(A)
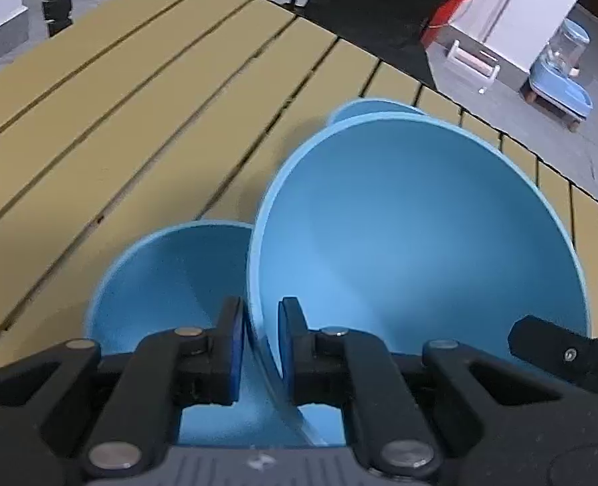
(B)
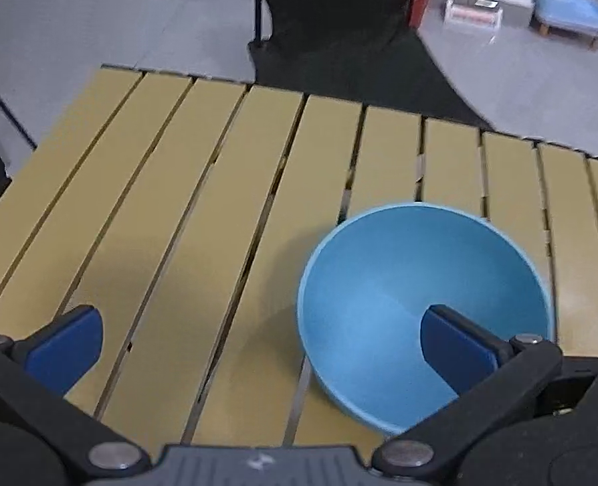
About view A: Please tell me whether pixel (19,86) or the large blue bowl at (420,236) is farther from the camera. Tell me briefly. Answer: Pixel (19,86), it's more distant.
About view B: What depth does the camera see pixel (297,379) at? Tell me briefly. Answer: 12.2 inches.
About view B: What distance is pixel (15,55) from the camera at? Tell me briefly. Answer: Close to 54.4 inches.
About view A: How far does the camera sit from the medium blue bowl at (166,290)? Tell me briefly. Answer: About 11.2 inches.
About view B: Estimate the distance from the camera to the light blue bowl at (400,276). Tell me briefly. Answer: Roughly 13.0 inches.
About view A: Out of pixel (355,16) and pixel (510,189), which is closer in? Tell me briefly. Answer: Closer: pixel (510,189)
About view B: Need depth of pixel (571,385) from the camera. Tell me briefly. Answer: Roughly 3.4 inches from the viewpoint.
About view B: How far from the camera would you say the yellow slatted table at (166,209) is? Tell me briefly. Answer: Approximately 15.2 inches.
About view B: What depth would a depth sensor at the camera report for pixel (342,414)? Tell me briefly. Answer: Looks like 11.7 inches.
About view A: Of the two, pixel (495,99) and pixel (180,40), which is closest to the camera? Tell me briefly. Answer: Going with pixel (180,40).
